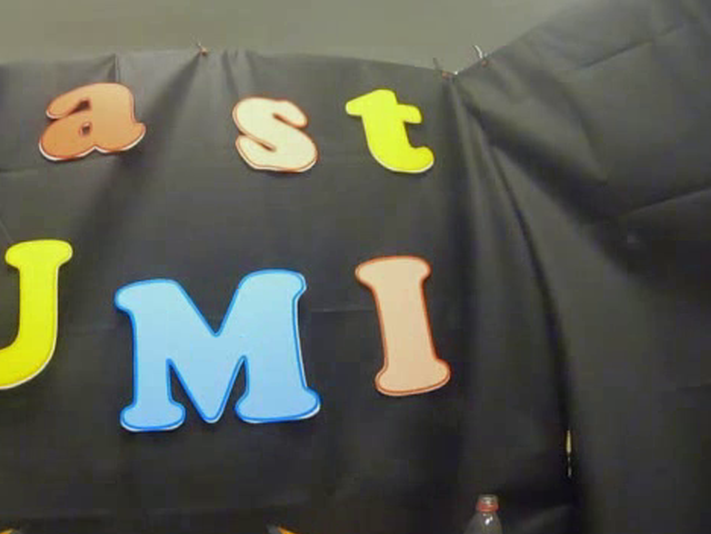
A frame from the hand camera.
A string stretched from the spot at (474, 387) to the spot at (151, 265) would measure 0.657 metres.
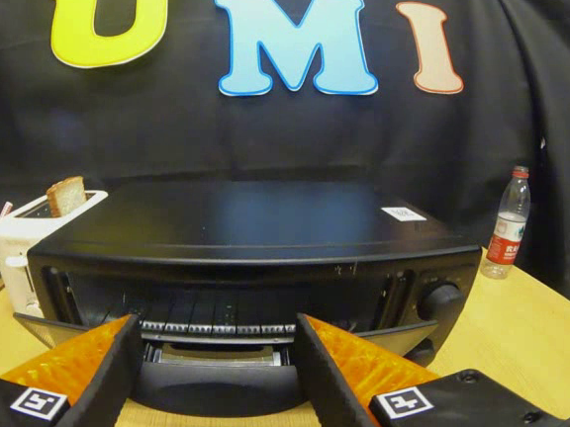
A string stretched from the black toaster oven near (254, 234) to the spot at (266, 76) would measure 0.473 metres.
